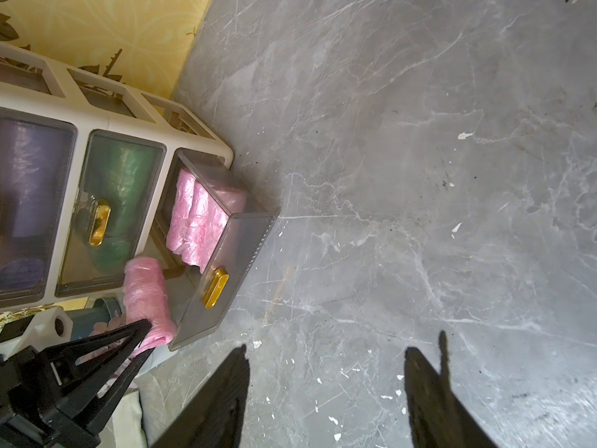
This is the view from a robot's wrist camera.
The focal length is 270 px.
To get the pink roll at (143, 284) more centred, should the arm rotate the camera a bit right? Answer: no
Swinging the camera left or right would put the pink roll farther from the centre of view. Which is it? Answer: right
From the camera's view, is it false that the gold handle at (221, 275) is to the right of the gripper? Answer: yes
To bring the drawer at (9, 150) to the middle of the view, should the image content be dragged left or right? Answer: right
